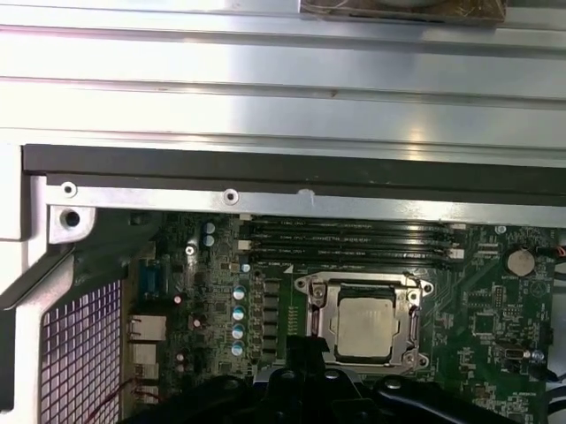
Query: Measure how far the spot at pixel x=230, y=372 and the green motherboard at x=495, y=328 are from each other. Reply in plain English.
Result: 204 mm or so.
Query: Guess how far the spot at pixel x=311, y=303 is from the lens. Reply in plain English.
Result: It's about 258 mm away.
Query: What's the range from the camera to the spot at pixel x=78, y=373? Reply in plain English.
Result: Around 176 mm.
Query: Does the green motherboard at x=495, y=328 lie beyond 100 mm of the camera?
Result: Yes
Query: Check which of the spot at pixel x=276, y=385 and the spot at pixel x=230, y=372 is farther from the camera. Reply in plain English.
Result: The spot at pixel x=230, y=372 sits farther back.
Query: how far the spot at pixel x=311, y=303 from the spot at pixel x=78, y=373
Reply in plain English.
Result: About 151 mm, straight-line.
